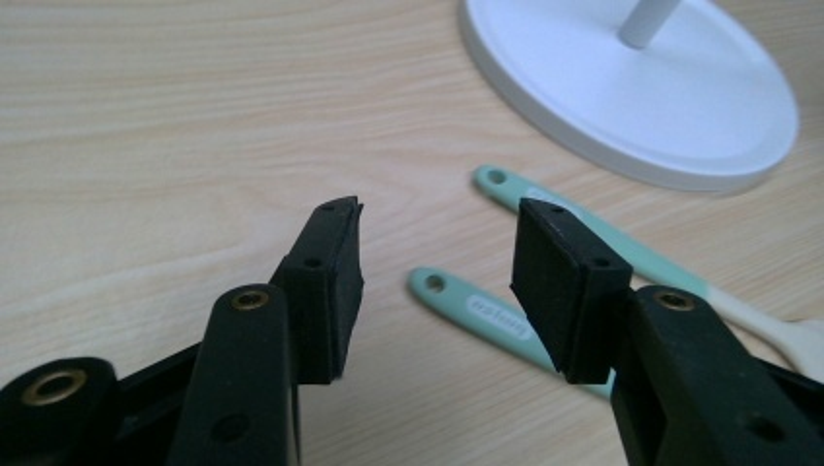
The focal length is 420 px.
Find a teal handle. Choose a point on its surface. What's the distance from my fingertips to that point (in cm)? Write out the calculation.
Where the fingertips would meet: at (447, 261), depth ~ 11.4 cm
Teal handle: at (449, 296), depth ~ 14.6 cm
Forward = object depth - fingertip depth = 14.6 - 11.4 = 3.2 cm
Right of the fingertips ~ 0.4 cm
Down from the fingertips ~ 1.4 cm
Distance = sqrt(forward**2 + right**2 + down**2) = sqrt(3.2**2 + 0.4**2 + 1.4**2) = 3.5 cm
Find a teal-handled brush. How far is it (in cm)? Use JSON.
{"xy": [793, 336], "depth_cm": 17.5}
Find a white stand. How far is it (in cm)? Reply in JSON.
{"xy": [665, 101], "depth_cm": 22.6}
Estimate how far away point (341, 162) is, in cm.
17.3
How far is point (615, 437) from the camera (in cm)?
13.9
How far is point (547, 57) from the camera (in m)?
0.22
